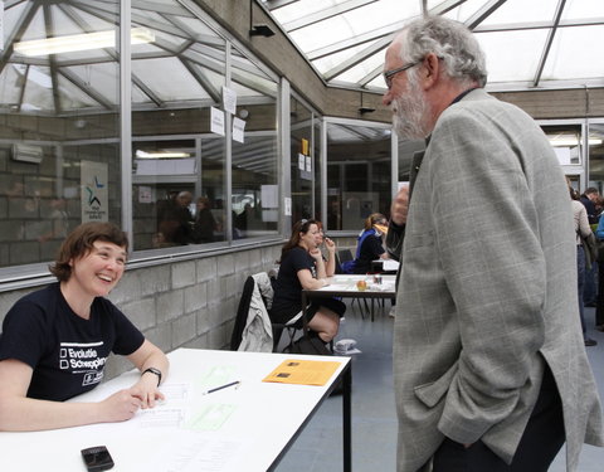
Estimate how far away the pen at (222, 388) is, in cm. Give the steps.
Edge pixels: (203, 393), (240, 381)
Physical span across the view ~ 12.9 cm
Apparent span = sqrt((240 - 203)**2 + (393 - 381)**2) = 39 px
Focal length ~ 530 px
Distance = focal length * physical span / apparent span = 530 * 12.9 / 39 = 175.3 cm
